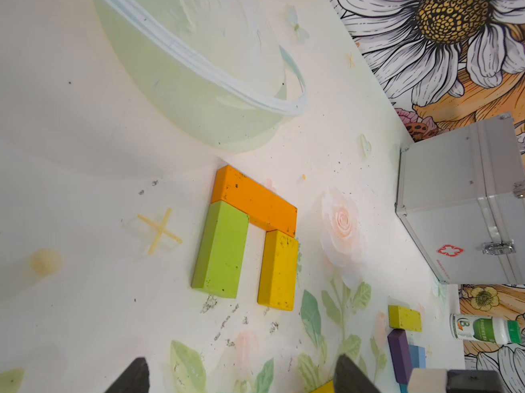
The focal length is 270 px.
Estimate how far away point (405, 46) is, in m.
0.456
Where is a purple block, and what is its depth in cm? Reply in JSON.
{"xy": [398, 340], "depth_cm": 36.5}
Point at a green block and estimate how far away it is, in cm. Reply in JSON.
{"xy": [222, 246], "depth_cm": 19.0}
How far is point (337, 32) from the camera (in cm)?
42.3
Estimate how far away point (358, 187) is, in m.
0.385
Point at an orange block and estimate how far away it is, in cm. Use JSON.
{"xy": [270, 213], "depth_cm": 23.0}
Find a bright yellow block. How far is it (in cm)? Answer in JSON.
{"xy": [281, 246], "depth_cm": 23.1}
